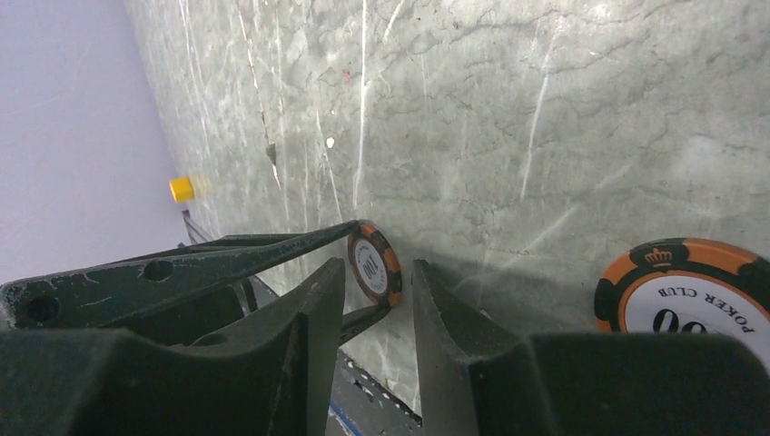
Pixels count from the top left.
the chip at x=375, y=265 ahead of fingertips along the gripper's pointing direction: 1.5 cm
side offset from the gripper to the chip at x=375, y=265: 0.2 cm to the left
